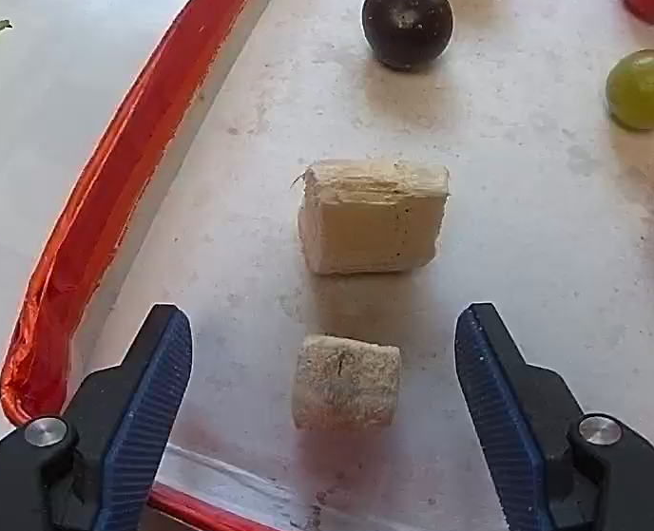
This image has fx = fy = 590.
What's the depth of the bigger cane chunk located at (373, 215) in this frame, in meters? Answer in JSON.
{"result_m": 0.125}
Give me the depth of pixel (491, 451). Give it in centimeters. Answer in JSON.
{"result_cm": 9.8}
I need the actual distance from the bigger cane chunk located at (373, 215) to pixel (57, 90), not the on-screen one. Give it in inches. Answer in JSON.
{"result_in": 4.4}
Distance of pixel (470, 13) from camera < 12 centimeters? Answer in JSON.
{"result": false}
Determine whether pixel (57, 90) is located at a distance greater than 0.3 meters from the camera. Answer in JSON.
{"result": false}
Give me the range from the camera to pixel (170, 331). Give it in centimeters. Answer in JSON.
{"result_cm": 11.0}
